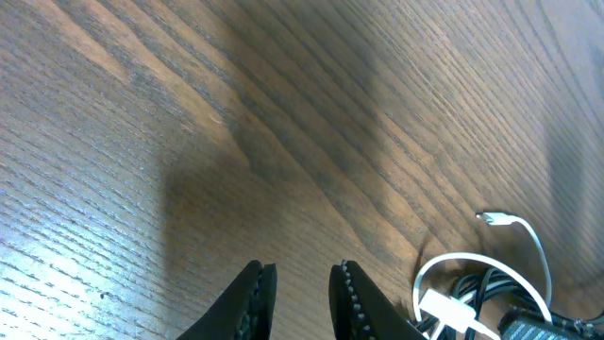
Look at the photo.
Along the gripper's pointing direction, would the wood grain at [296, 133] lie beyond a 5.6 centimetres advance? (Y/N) Y
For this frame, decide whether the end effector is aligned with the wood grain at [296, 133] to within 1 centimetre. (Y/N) N
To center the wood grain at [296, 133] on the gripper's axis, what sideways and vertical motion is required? left: 0.3 centimetres and up: 2.1 centimetres
